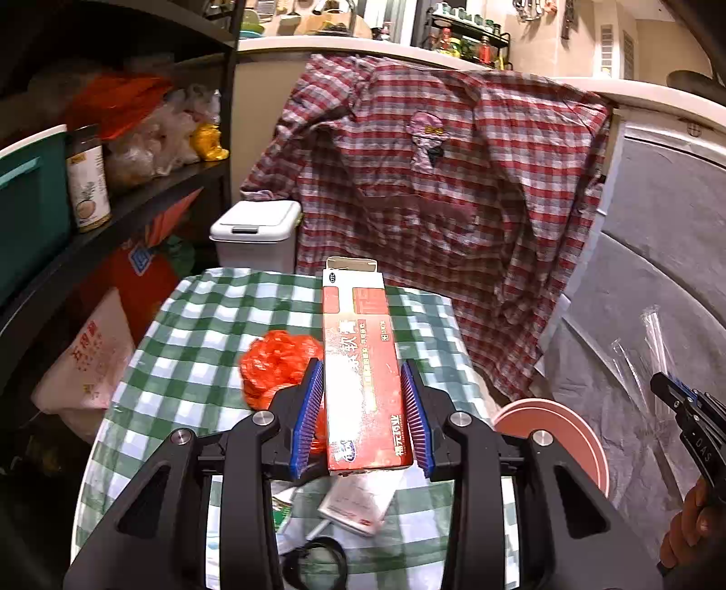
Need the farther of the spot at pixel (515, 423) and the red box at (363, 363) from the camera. the spot at pixel (515, 423)
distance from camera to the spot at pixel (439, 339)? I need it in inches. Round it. roughly 16 in
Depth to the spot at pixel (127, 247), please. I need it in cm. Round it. roughly 39 cm
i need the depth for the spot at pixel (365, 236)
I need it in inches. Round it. roughly 32 in
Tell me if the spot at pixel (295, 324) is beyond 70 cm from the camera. no
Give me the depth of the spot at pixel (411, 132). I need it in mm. roughly 590 mm
